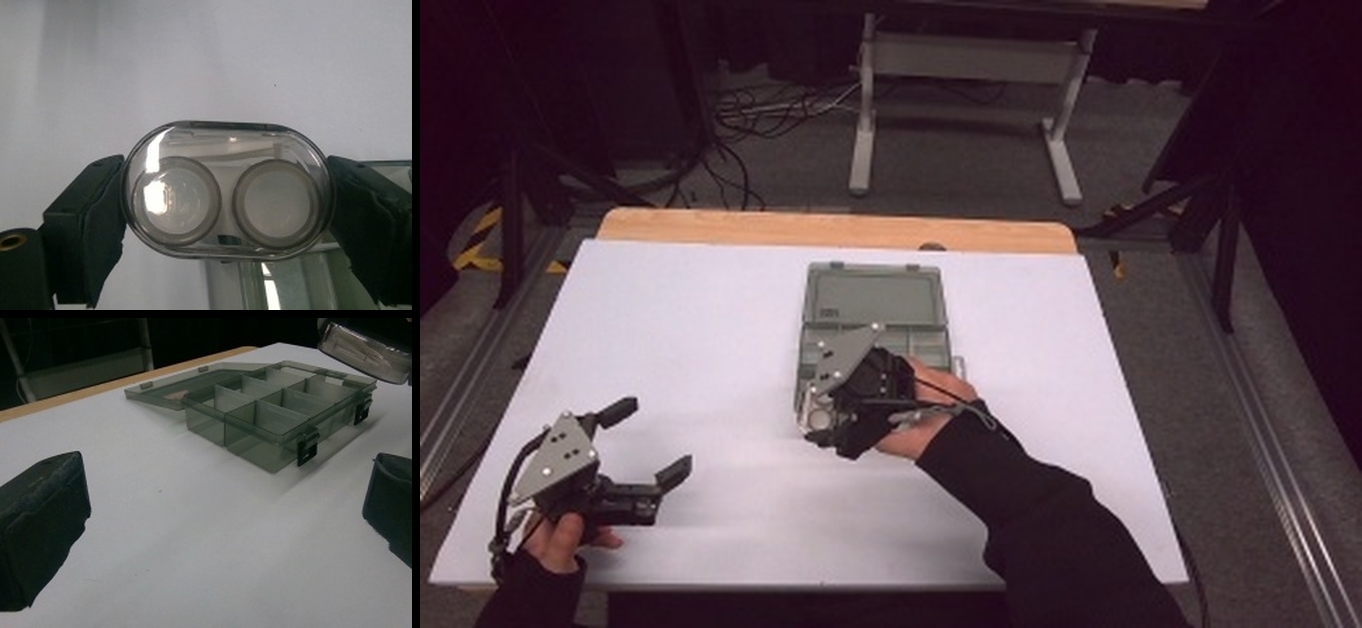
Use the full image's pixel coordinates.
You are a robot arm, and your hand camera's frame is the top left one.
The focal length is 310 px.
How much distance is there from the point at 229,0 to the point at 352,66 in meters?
0.130

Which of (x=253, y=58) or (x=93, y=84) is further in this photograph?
(x=253, y=58)

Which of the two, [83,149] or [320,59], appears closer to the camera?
[83,149]

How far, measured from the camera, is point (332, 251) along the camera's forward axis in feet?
0.689

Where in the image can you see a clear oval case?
(226,191)

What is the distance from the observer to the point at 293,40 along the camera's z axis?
283mm

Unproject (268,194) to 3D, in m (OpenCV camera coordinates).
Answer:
(0.017, 0.010, 0.083)

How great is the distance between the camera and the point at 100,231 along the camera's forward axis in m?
0.072

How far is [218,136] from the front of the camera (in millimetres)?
87

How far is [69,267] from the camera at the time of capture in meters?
0.065

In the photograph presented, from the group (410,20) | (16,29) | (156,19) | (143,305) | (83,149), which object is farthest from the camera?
(410,20)

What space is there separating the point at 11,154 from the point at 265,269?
0.177 m

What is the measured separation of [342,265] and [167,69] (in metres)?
0.189

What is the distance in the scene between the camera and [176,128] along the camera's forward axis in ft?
0.286

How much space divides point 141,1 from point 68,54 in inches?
3.19

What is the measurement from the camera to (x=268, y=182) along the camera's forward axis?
3.28 inches

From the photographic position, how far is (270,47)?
0.898 feet

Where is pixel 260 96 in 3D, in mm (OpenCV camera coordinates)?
(45, -48, 251)
